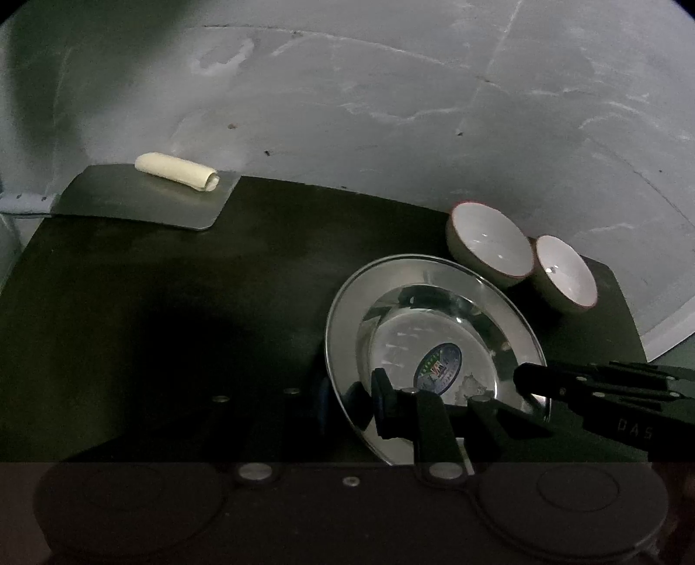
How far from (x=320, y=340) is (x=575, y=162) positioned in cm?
33.2

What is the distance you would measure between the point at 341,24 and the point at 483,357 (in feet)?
0.900

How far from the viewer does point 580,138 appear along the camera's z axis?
25.7cm

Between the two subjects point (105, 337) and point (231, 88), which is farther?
point (231, 88)

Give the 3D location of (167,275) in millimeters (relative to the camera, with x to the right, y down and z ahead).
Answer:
(-144, -15, 219)

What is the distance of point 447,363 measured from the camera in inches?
8.13

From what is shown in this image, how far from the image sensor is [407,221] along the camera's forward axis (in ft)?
1.023

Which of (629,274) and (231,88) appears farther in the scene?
(629,274)

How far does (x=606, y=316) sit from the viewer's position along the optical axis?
1.049 ft

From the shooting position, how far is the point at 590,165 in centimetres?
28.2

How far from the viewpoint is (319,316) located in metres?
0.233

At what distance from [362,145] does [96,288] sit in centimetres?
26.4

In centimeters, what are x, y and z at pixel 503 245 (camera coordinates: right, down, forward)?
(14.3, -4.8, 29.1)

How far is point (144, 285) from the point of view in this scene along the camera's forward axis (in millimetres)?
209

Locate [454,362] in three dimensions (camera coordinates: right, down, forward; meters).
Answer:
(0.066, 0.045, 0.208)

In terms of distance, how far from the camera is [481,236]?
305 mm

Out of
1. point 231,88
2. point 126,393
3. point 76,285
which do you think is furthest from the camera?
point 231,88

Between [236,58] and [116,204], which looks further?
[116,204]

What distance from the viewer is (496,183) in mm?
317

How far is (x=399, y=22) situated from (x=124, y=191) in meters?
0.289

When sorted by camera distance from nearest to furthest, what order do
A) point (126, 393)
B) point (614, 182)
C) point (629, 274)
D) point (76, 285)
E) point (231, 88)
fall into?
1. point (126, 393)
2. point (76, 285)
3. point (231, 88)
4. point (614, 182)
5. point (629, 274)

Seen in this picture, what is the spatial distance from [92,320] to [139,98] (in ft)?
0.670

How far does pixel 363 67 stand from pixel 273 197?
14.4 centimetres
